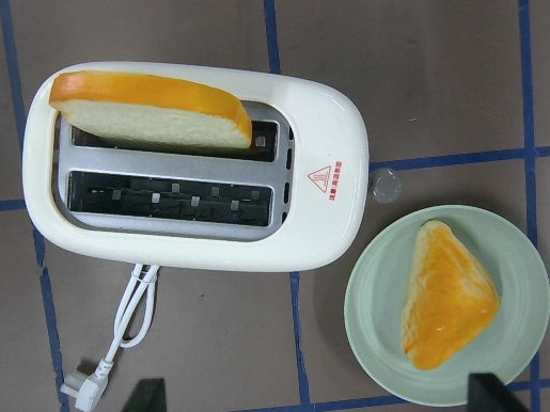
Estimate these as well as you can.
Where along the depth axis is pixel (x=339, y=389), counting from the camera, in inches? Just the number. 20.0
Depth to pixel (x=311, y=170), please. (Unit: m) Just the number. 0.315
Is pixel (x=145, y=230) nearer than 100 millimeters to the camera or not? no
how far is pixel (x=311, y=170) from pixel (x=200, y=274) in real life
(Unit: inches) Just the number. 8.7
